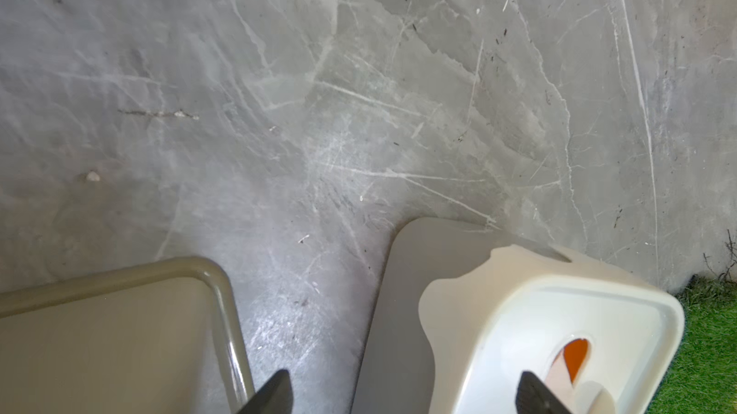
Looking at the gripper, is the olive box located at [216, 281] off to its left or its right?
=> left
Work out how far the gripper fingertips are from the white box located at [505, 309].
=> 52 mm
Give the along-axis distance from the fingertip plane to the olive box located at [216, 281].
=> 66 mm
